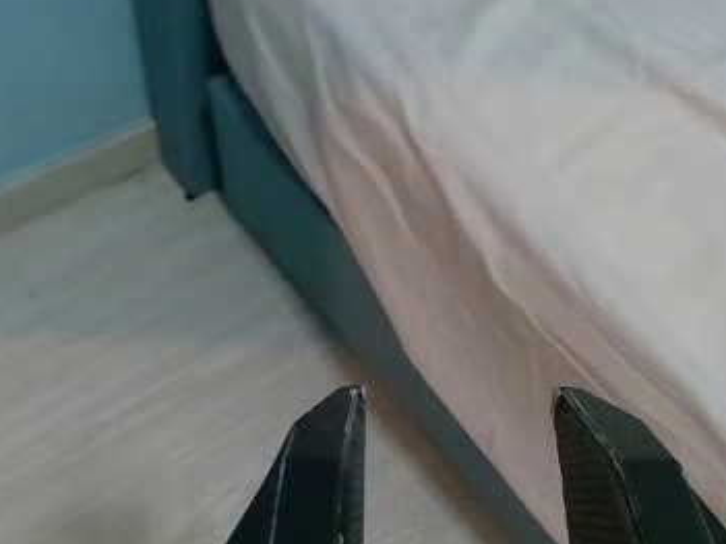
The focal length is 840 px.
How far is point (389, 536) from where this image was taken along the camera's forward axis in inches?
31.94

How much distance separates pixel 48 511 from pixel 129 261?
0.286 metres

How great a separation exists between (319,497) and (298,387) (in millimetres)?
816

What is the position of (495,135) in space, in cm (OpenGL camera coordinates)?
(8.8, 9.0, -54.9)

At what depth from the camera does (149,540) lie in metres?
0.809

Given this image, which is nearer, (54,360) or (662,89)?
(662,89)

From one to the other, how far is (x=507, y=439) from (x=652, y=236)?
17.4 cm

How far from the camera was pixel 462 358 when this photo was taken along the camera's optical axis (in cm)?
60.4

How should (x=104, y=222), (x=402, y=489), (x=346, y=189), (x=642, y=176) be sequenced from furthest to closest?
(x=104, y=222) > (x=402, y=489) > (x=346, y=189) > (x=642, y=176)

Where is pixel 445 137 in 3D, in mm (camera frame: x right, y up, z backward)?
(55, 88, -547)

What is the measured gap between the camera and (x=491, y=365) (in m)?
0.570

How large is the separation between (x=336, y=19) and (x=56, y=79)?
0.408 meters

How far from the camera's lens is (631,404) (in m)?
0.463

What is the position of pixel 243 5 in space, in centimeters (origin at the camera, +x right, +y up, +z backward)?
(-9.5, 21.4, -68.2)

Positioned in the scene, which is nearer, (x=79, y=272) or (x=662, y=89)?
(x=662, y=89)

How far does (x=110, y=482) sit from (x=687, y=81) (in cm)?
64.3

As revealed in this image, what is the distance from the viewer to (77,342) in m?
0.906

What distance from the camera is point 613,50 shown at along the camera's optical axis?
0.597m

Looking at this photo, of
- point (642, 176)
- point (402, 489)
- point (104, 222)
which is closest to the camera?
point (642, 176)

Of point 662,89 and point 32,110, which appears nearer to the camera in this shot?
point 662,89

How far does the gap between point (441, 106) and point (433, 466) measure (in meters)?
0.426

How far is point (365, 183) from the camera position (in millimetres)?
616

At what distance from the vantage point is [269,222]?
877mm
